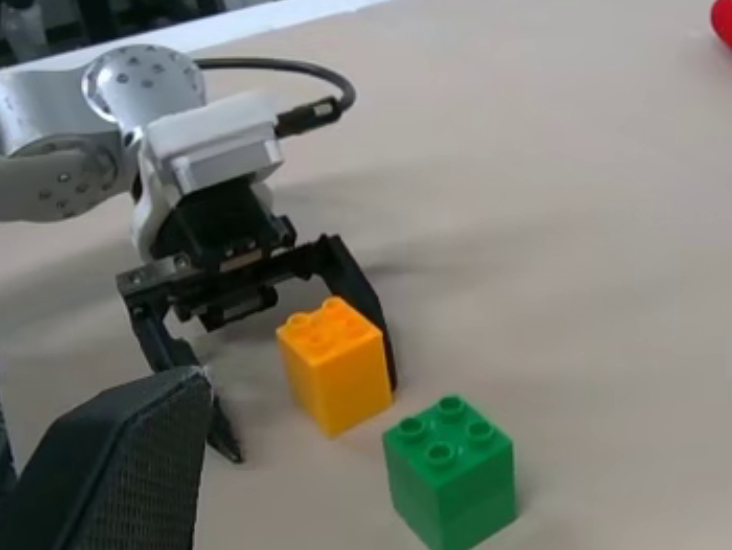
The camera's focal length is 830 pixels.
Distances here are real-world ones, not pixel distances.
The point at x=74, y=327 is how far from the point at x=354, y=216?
15.4 centimetres

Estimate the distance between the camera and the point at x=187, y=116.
30.3 centimetres

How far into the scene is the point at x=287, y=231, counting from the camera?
34.1 centimetres

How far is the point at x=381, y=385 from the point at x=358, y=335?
2.5 centimetres

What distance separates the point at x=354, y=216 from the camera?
45.4 centimetres

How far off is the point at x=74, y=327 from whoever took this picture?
39.8 centimetres

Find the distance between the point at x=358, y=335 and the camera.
30.1 centimetres

